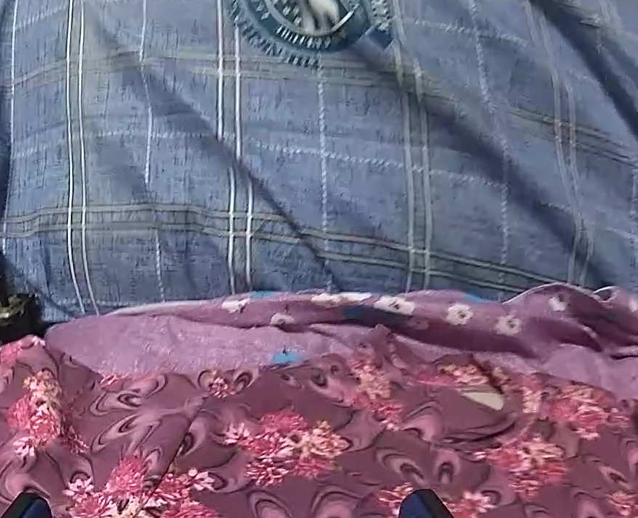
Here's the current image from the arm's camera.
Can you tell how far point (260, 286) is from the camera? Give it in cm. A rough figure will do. ~34 cm
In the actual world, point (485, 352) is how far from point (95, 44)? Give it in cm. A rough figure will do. ~42 cm
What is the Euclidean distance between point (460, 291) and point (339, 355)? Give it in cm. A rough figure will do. ~11 cm
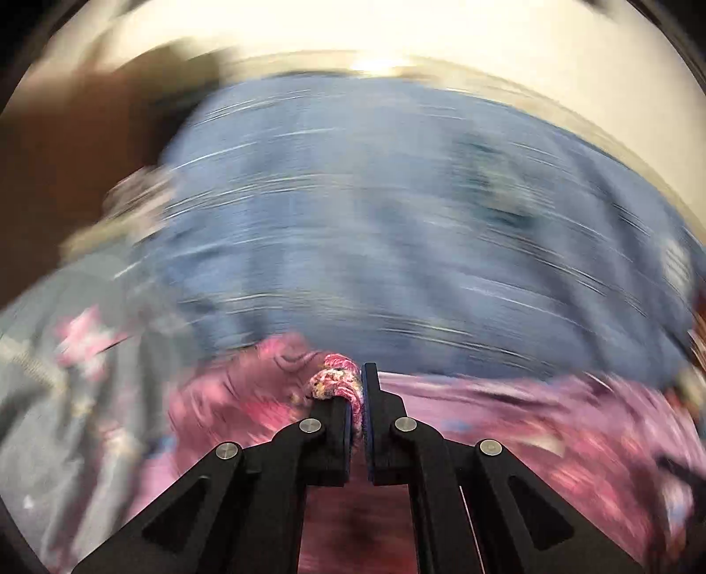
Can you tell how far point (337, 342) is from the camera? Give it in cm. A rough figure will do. ~26 cm
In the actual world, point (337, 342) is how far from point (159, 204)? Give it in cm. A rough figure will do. ~28 cm
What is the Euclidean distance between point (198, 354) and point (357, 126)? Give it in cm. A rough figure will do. ~29 cm
